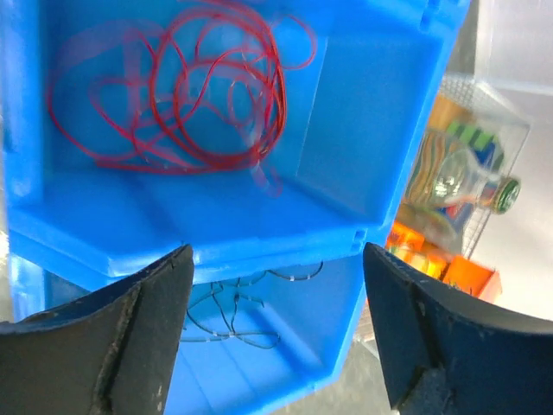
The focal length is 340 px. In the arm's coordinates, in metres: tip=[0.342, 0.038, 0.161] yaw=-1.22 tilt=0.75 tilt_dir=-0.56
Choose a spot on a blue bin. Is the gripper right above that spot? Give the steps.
Blue bin: at (359, 103)
Spot straight below the gripper: (171, 175)
Gap right in the picture ≈ 0.143 m
Gap up in the picture ≈ 0.042 m
Picture right, in the arm's axes = (cos(yaw), sin(yaw)) = (cos(-1.22), sin(-1.22)) = (0.344, -0.939)
Picture up, in the arm's axes = (-sin(yaw), cos(yaw)) = (0.939, 0.344)
Move = gap right × picture right + gap up × picture up = 0.143 × (0.344, -0.939) + 0.042 × (0.939, 0.344) = (0.089, -0.120) m
Goal = tip + move = (0.342, 0.038) + (0.089, -0.120) = (0.431, -0.082) m
Distance to move = √(0.089² + (-0.120)²) = 0.149 m
Lined up (within 0.02 m)? 0.149 ≥ 0.02, so no
